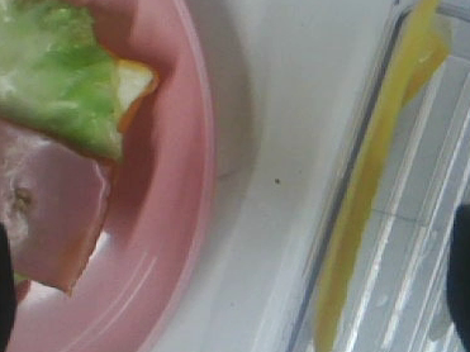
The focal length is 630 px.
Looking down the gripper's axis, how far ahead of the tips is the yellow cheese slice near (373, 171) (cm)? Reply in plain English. The approach-axis offset between the TCP and the yellow cheese slice near (373, 171) is 3.8 centimetres.
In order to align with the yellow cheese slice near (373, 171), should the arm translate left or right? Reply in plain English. To line up with the yellow cheese slice near (373, 171), the gripper must shift right.
